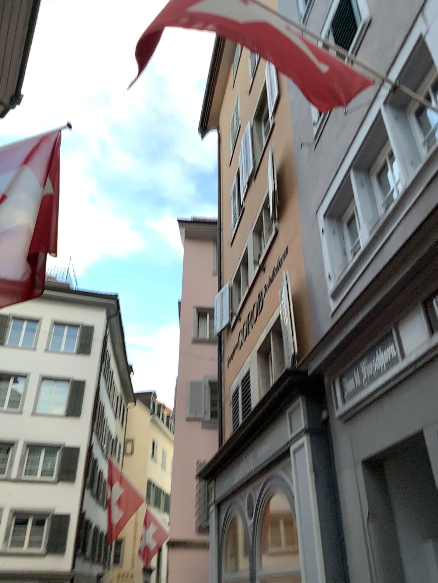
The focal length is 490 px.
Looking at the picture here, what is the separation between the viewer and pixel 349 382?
15.0 feet

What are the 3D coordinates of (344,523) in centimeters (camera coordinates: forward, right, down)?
(438, 114, 215)

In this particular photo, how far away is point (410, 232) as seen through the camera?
11.1 feet

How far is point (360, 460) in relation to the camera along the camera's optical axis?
14.3 feet

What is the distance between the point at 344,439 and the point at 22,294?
3.13 meters

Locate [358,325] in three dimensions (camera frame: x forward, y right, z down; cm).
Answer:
(432, 124, 36)

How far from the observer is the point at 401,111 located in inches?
167

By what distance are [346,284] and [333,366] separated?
0.82 meters

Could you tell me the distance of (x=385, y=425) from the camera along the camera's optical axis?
159 inches

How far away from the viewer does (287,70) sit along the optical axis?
209 cm

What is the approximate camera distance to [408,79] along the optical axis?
4.25 m

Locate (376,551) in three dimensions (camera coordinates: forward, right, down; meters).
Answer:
(4.02, 1.31, 2.20)

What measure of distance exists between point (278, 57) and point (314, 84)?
7.8 inches

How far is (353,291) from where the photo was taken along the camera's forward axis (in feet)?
13.7

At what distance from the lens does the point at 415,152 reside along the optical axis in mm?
4074
